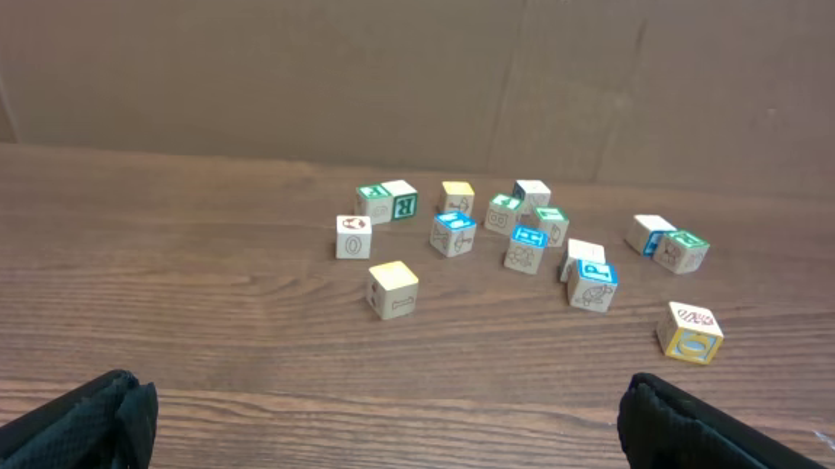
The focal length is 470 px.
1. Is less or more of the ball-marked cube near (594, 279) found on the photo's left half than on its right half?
less
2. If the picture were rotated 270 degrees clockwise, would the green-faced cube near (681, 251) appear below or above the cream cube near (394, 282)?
above
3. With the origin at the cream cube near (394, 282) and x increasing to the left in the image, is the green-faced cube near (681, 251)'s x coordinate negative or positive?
negative
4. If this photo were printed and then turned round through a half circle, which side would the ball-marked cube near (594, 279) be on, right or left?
left
